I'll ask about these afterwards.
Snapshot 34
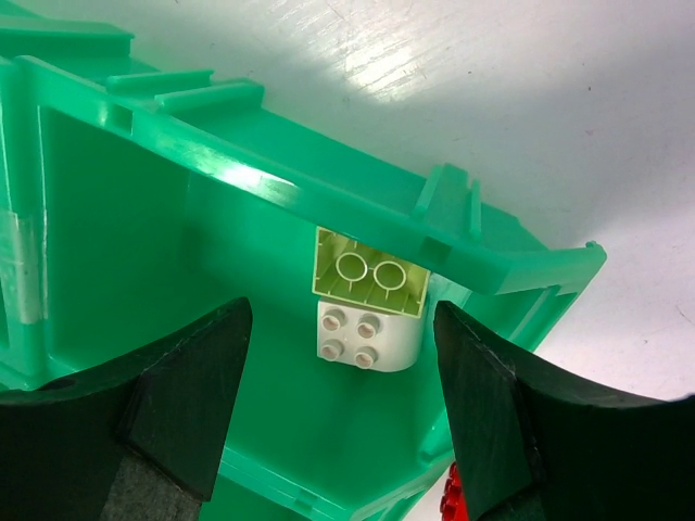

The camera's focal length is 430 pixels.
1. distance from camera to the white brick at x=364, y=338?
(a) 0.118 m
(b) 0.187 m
b
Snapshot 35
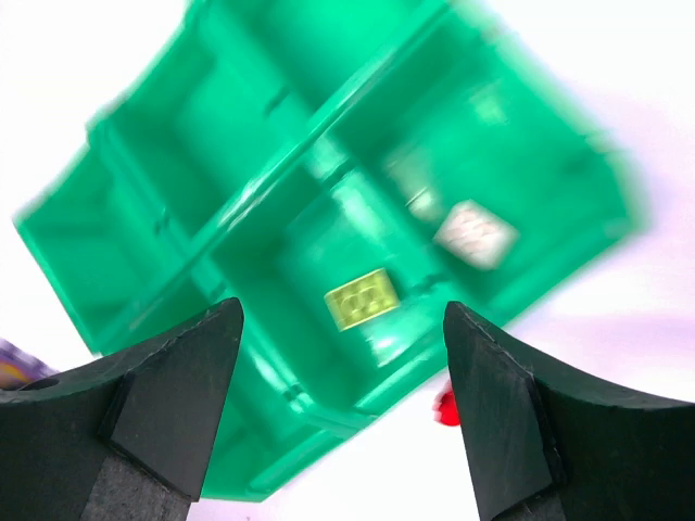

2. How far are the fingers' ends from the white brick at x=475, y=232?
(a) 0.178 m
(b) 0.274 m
a
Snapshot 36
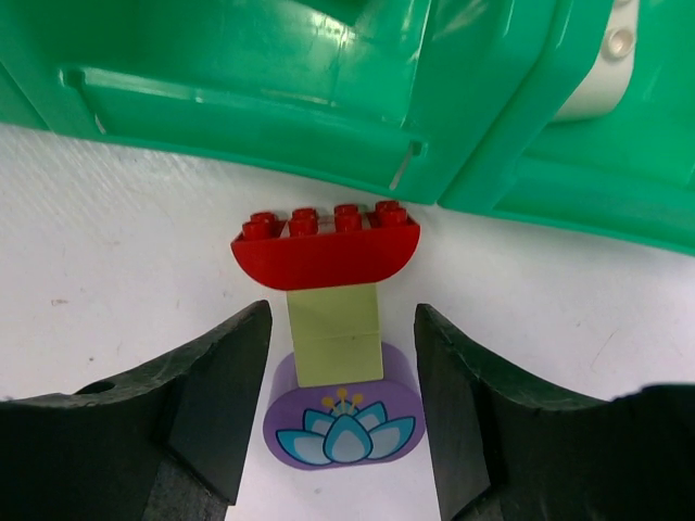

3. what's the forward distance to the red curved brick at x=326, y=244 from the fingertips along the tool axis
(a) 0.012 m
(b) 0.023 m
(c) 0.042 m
a
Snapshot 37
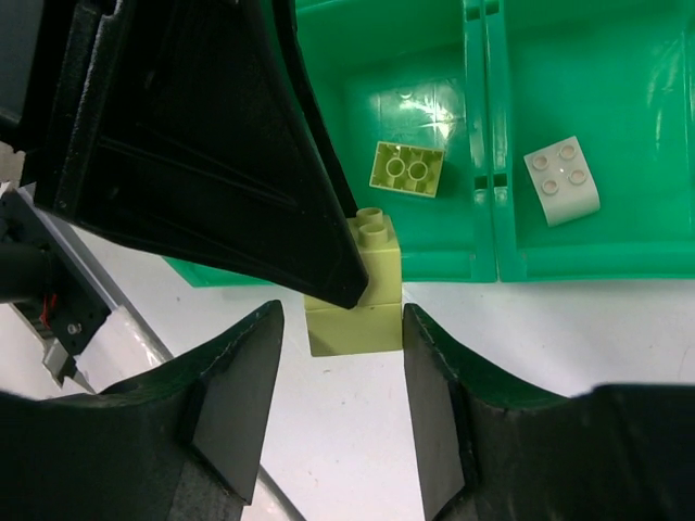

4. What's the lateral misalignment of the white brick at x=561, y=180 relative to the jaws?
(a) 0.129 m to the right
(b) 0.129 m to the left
a
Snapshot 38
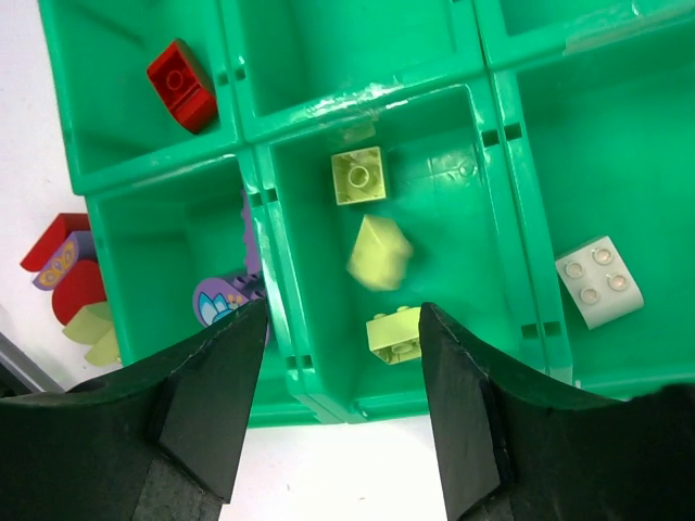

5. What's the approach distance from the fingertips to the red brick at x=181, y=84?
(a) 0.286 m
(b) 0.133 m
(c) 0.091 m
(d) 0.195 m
d
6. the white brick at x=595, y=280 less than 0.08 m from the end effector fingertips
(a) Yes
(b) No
b
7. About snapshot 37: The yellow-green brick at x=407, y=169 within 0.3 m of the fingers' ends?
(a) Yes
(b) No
a
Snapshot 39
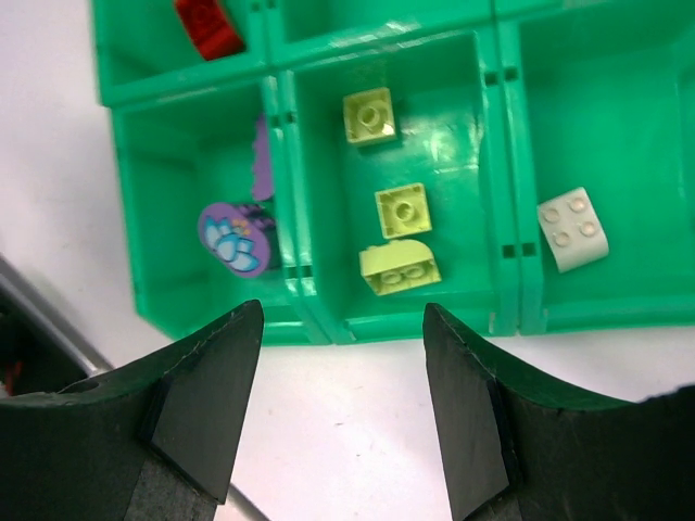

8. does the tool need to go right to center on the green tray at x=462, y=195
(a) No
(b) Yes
b
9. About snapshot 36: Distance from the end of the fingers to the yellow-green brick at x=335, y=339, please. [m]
0.011 m
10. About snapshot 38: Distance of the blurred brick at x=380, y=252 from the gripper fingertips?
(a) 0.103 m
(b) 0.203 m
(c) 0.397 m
a
